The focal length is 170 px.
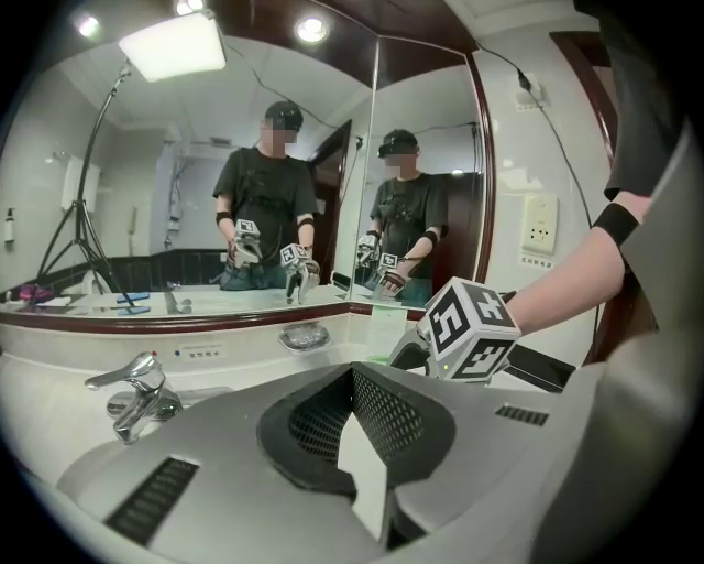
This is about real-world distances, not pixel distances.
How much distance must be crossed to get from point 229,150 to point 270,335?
2519 mm

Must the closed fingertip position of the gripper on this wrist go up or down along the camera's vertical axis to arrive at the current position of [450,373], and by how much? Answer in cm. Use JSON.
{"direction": "down", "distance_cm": 3.2}

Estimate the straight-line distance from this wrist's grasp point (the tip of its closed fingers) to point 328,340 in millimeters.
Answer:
251

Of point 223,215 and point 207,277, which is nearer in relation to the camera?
point 223,215

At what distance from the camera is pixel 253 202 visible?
2.394 ft

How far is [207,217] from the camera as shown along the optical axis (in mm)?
1678

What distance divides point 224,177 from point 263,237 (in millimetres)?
368

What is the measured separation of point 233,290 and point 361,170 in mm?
937

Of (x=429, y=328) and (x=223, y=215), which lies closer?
(x=429, y=328)

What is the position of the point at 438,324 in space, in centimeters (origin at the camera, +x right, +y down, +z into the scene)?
(9.5, 4.7, 15.8)

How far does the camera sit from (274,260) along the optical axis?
34.06 inches

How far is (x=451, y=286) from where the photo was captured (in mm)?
149

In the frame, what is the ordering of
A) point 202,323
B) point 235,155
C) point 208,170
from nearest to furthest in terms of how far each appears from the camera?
point 202,323, point 235,155, point 208,170

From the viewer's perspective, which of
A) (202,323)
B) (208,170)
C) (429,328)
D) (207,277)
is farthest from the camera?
(207,277)

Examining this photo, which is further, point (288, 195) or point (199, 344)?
point (288, 195)

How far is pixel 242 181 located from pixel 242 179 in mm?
11

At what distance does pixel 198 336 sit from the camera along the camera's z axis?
0.26 m

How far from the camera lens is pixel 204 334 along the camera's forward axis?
26.1 cm

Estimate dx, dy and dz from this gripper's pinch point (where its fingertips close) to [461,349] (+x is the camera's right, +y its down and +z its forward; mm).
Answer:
(87, 5, 7)

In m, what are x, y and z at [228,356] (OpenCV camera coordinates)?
(-0.259, 0.167, 0.296)

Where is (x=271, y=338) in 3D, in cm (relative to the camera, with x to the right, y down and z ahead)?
(-17.4, 13.4, 34.6)

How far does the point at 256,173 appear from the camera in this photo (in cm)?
69.1

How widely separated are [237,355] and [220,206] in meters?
0.73

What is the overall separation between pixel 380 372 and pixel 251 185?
3.107 ft

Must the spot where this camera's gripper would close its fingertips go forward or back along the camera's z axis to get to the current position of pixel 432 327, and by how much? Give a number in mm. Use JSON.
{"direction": "forward", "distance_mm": 55}

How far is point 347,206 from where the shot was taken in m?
0.92

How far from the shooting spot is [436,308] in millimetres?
167
